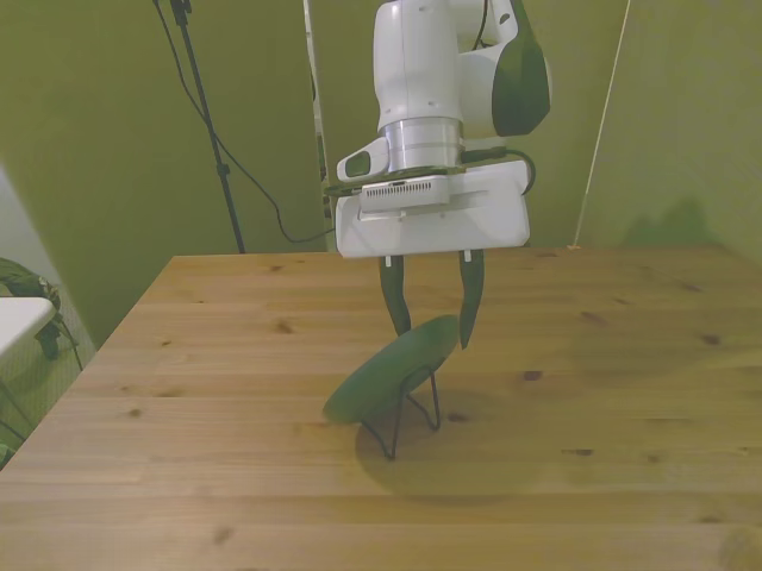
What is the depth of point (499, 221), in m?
0.427
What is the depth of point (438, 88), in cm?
43.2
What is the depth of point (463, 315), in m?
0.456
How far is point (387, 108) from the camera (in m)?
0.445
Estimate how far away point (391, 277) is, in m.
0.486
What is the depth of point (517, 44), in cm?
47.8
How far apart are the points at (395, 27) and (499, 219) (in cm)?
20.2
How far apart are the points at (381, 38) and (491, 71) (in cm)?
12.2
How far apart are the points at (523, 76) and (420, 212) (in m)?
0.174
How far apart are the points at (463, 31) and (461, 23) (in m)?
0.013
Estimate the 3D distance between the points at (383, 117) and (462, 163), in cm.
8.9
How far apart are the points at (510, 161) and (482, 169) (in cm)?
2.8
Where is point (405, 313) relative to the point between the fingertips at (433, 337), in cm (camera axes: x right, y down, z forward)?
-2.9, -2.4, 1.9
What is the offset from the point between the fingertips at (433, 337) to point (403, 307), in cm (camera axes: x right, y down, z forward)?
-3.2, -3.0, 1.4
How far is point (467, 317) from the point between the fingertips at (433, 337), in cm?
4.7
